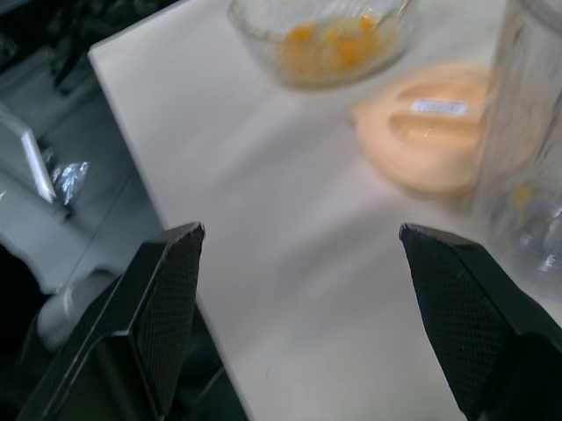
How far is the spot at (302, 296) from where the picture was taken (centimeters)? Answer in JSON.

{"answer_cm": 23.4}

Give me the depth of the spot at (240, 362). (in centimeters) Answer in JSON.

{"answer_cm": 22.3}

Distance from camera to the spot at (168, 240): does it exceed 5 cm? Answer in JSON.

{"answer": true}

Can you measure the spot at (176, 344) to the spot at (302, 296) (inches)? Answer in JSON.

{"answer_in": 6.6}

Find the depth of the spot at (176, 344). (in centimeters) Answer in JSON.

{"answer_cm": 7.5}

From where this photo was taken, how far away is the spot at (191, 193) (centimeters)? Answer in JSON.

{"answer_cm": 31.4}

